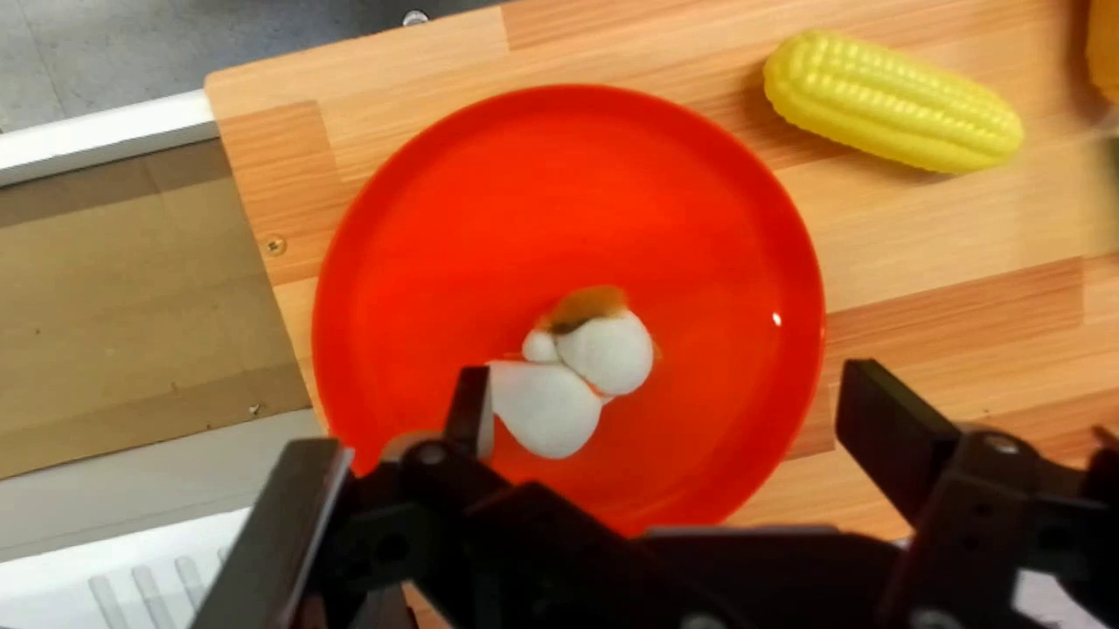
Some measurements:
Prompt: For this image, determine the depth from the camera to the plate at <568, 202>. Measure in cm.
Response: 25.2 cm, roughly.

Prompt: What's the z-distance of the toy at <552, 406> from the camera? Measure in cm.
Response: 23.8 cm.

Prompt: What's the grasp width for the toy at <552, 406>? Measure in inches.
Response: I'd put it at 1.6 in.

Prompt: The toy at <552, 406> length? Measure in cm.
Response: Roughly 6.5 cm.

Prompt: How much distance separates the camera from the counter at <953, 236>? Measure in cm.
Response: I'd say 26.4 cm.

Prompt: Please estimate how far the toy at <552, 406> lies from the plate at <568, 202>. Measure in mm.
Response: I get 80 mm.

